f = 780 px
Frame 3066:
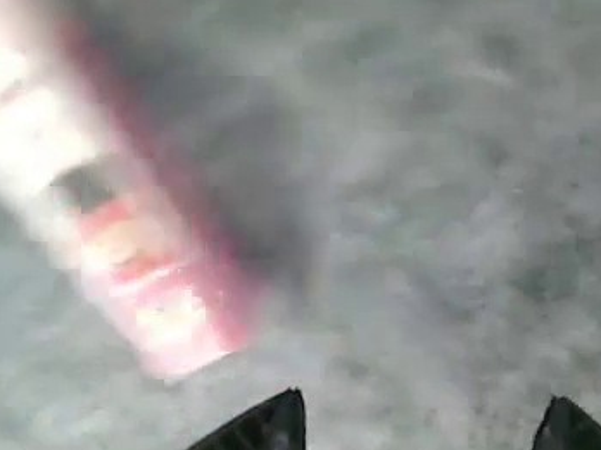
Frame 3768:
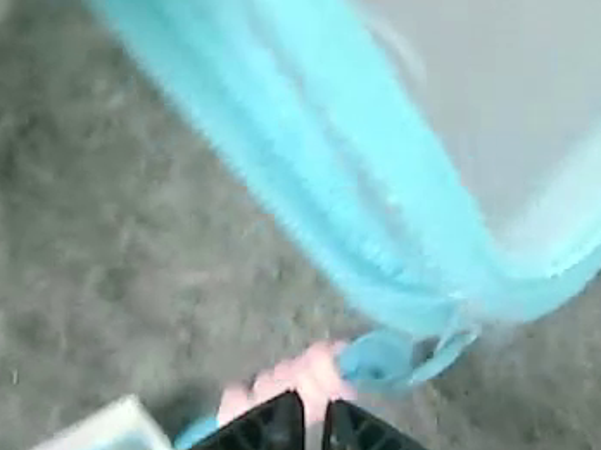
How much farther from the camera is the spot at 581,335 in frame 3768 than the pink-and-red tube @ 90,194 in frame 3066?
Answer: 6.0 centimeters
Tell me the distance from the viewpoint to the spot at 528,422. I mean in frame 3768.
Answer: 18.9 centimeters
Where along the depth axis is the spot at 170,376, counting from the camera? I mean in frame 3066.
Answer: 14.5 centimeters
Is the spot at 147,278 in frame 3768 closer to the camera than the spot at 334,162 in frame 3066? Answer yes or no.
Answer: no
